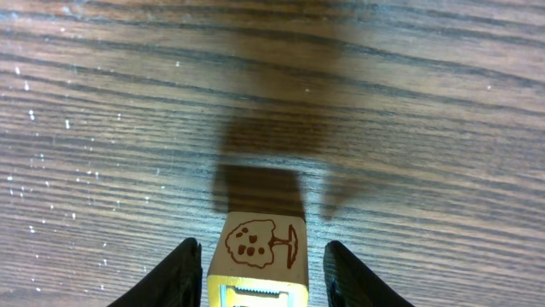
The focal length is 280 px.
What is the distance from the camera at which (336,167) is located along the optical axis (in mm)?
97

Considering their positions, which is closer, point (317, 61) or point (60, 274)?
point (317, 61)

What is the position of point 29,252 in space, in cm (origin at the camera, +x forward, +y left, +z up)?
(13.0, 11.4, -4.8)

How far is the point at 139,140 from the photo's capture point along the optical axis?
9.9 cm

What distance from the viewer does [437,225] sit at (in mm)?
104

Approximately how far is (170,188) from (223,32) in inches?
2.38

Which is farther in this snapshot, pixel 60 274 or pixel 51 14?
pixel 60 274

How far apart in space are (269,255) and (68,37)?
0.093 metres

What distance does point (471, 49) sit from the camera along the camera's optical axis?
77 mm

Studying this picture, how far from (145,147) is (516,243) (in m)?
0.143

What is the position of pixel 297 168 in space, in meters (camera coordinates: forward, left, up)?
(0.098, -0.010, -0.006)

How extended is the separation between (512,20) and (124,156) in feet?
0.419

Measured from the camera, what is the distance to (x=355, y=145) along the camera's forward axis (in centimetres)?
9.3

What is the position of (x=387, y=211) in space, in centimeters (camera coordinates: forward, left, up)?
(10.3, -4.4, -2.2)

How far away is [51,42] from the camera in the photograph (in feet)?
0.283

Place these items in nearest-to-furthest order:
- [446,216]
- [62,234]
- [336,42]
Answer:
[336,42]
[446,216]
[62,234]

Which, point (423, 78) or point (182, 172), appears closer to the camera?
point (423, 78)

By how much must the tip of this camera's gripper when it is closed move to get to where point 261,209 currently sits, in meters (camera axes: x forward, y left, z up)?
(0.012, 0.003, 0.013)

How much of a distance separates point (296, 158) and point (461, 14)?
0.062 m

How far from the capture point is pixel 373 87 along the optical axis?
8.4 centimetres

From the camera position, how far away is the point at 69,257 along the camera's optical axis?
12.9 cm

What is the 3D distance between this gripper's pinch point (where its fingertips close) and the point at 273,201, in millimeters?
19

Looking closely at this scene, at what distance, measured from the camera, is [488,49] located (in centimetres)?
7.7

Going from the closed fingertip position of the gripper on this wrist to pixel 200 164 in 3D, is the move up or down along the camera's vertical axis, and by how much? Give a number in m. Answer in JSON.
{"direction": "up", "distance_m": 0.030}

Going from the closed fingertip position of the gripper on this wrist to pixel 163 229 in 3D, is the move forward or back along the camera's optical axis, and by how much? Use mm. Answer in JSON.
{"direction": "forward", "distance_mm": 21}

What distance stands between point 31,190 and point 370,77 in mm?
138

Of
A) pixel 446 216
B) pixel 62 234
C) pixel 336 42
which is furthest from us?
pixel 62 234
